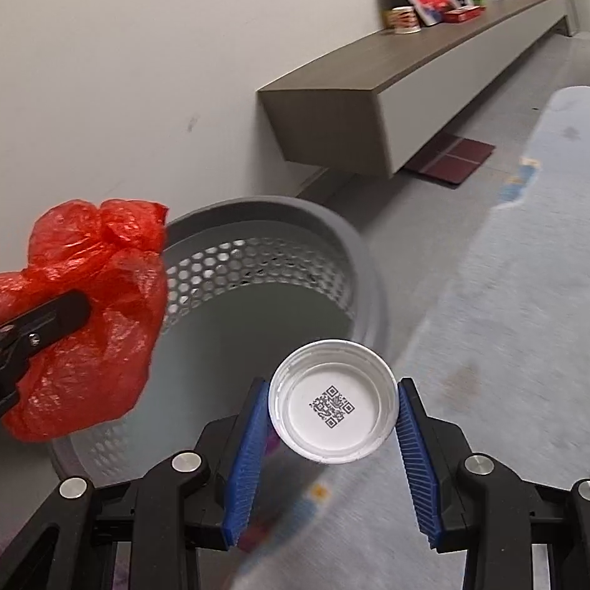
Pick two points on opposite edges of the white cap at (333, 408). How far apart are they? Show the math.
True span ≈ 3.9 cm
Edges: (333, 339), (333, 463)
Span in the image = 463 − 339 = 124 px
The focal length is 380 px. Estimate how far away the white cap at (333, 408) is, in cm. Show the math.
Depth = focal length × true span / span in the image = 380 × 3.9 / 124 = 12.0 cm
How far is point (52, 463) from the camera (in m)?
0.18
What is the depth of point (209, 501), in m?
0.07
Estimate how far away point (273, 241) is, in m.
0.33
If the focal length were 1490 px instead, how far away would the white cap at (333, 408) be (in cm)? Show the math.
Depth = focal length × true span / span in the image = 1490 × 3.9 / 124 = 46.9 cm
